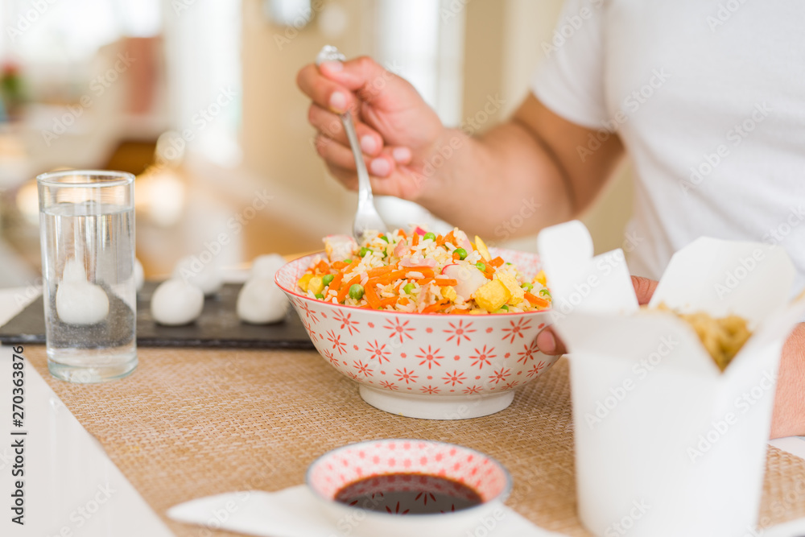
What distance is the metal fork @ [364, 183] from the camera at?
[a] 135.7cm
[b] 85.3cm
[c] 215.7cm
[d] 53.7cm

b

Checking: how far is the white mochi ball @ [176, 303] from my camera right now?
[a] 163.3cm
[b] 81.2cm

b

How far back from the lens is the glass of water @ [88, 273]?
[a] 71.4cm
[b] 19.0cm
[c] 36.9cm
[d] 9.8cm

a

